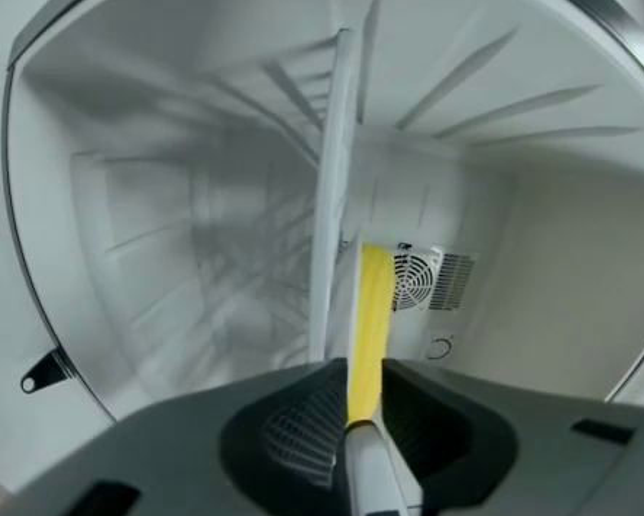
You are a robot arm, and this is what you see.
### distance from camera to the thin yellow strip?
0.159 m

